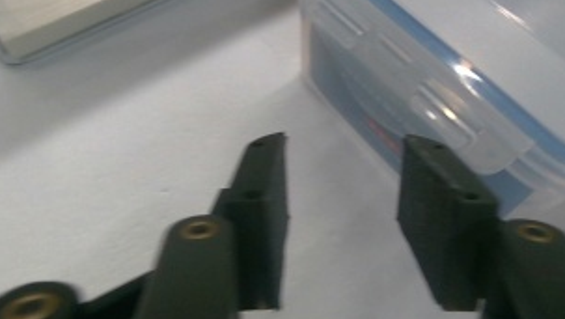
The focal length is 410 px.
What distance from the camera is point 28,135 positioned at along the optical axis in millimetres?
170

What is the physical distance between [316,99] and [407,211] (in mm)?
87

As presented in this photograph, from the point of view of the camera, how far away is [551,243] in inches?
2.67

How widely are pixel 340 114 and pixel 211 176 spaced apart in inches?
2.34

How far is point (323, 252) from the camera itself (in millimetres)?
142

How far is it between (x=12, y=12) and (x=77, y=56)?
0.030 meters

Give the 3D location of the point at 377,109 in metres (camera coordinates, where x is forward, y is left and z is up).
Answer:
(0.142, -0.034, 0.018)

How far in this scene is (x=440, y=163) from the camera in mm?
88

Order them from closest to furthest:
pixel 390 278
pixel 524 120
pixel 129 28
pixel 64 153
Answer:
pixel 524 120 → pixel 390 278 → pixel 64 153 → pixel 129 28

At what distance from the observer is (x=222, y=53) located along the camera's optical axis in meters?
0.192

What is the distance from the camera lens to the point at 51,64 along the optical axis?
0.618 ft

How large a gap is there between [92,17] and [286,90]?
0.092m

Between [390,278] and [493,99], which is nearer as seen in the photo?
[493,99]

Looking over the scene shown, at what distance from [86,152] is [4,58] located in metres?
0.062

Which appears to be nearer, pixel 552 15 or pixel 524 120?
pixel 524 120

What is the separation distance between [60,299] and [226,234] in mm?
28

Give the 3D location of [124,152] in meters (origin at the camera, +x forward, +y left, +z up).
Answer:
(0.165, 0.062, 0.003)

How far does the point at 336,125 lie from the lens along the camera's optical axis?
0.560ft

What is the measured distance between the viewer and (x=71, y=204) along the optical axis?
0.504ft

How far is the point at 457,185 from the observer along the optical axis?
0.260ft

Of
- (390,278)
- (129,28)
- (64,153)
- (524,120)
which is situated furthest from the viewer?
(129,28)

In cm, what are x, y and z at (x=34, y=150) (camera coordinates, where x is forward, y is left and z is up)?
(16.6, 9.6, 0.3)
